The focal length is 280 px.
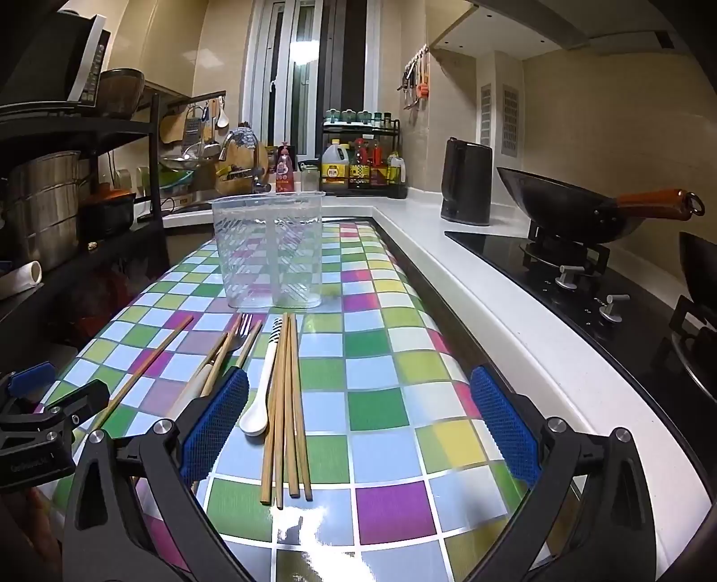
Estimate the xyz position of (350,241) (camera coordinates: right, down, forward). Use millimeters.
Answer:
(-19, -131, 682)

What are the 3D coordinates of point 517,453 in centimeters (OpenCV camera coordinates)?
(5.1, 5.1, 6.5)

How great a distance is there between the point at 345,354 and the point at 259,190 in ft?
4.051

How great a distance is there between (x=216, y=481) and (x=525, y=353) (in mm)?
268

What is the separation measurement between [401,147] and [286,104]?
73.1 centimetres

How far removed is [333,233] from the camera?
0.748 m

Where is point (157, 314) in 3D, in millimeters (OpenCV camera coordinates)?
(-303, 33, 335)

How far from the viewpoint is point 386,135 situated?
1277 millimetres

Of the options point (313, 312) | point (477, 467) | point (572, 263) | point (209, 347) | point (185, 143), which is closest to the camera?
point (477, 467)

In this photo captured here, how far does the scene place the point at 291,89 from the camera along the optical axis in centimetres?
124.4

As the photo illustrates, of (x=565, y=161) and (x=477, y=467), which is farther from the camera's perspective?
(x=565, y=161)

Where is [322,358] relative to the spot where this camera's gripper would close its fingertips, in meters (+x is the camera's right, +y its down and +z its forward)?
(-0.039, 0.032, 0.155)

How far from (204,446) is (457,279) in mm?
339

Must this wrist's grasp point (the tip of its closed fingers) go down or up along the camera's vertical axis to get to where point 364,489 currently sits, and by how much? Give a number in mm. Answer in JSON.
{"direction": "down", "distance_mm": 97}

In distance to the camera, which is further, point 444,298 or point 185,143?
point 185,143

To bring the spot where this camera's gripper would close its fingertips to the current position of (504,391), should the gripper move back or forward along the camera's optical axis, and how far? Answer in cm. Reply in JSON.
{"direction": "back", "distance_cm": 4.2}

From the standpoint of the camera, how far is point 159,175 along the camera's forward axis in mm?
1021

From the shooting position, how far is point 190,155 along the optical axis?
3.699ft

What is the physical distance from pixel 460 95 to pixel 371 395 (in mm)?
1169

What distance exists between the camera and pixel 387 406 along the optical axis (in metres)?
0.223

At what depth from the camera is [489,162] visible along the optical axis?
0.675m

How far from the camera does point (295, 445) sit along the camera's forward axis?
0.605ft

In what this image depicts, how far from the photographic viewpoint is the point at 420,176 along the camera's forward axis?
1064mm

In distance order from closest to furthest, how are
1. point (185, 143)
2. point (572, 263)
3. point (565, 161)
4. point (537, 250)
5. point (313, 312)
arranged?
1. point (313, 312)
2. point (572, 263)
3. point (537, 250)
4. point (565, 161)
5. point (185, 143)

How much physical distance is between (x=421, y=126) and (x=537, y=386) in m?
1.114

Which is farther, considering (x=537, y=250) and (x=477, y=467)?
(x=537, y=250)

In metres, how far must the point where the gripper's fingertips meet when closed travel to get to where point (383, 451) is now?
0.099
